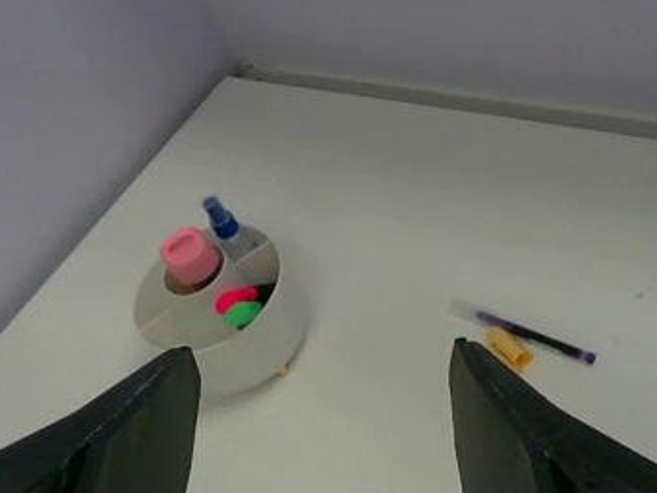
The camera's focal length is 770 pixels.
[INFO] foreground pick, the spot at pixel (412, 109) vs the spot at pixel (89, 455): The spot at pixel (89, 455).
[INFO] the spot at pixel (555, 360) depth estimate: 64 cm.
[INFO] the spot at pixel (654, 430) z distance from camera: 57 cm.
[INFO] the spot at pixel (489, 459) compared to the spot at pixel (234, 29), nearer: The spot at pixel (489, 459).
